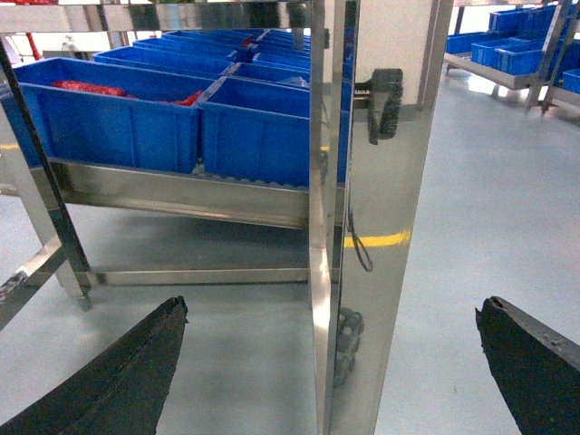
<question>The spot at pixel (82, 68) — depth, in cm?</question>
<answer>104.6 cm</answer>
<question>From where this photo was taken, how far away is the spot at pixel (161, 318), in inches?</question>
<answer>3.5 in</answer>
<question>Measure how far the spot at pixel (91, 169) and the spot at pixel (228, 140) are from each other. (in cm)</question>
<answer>31.5 cm</answer>
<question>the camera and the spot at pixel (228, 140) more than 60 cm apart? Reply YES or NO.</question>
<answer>YES</answer>
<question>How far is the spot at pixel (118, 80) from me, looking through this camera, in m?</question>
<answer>1.064 m</answer>
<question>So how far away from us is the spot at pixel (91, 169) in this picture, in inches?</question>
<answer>32.0 in</answer>
